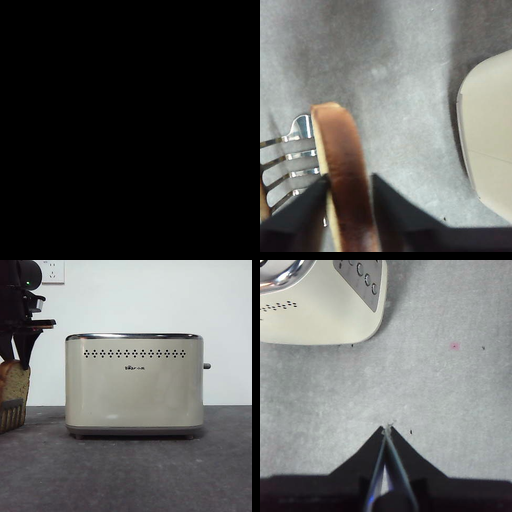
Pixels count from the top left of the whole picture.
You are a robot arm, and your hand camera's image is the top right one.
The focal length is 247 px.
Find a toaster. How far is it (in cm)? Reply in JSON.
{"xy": [493, 147], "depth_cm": 19.1}
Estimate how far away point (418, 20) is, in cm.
25.0
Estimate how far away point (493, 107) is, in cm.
18.2
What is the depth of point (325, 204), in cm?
11.2
